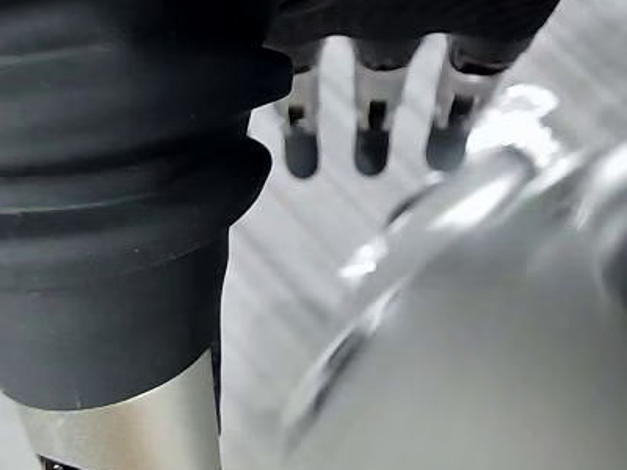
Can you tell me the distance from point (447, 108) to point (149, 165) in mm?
132

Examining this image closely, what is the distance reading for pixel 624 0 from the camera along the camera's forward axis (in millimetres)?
532

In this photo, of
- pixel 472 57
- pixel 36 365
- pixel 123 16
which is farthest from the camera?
pixel 472 57

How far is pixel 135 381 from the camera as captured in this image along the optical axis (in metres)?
0.077

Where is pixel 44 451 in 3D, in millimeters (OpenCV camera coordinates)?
(-47, 38, 84)

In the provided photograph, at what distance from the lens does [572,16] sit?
54.1cm

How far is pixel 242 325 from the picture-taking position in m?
0.590

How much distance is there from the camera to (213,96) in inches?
2.34

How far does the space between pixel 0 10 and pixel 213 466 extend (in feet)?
0.287

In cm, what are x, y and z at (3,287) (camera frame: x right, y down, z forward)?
(-4.0, 0.7, 6.2)

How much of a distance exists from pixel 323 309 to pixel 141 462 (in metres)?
0.492

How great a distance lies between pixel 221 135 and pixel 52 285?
30 mm

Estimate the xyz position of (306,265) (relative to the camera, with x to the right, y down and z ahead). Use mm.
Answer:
(-8, 37, 577)

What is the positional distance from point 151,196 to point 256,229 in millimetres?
528

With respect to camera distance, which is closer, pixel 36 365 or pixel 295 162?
pixel 36 365

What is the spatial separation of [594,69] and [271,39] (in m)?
0.563

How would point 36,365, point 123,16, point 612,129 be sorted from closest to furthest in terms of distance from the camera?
point 123,16 → point 36,365 → point 612,129

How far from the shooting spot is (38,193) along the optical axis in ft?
0.185

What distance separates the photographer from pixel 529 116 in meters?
0.548

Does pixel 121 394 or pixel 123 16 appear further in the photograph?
pixel 121 394

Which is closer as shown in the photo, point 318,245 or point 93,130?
point 93,130

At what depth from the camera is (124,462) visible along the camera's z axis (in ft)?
0.277

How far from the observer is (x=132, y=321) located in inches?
2.80
